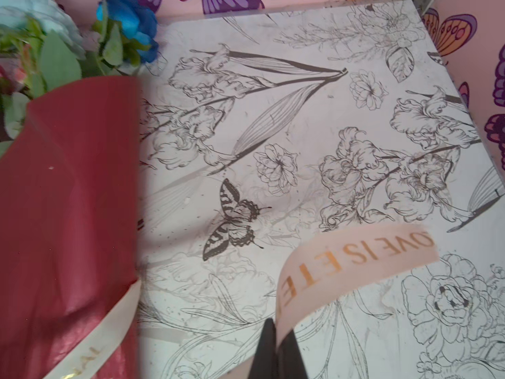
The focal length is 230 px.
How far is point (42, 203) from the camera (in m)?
0.198
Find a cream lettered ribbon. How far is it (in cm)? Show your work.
Location: (80, 365)
Edge pixels: (76, 346), (99, 368)
Apparent size = √((99 - 76)² + (368 - 346)²) = 32 px
Physical size ≈ 2.4 cm
Depth = focal length × physical size / apparent size = 230 × 2.4 / 32 = 17.2 cm
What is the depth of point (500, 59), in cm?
33.8
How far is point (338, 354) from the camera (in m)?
0.238
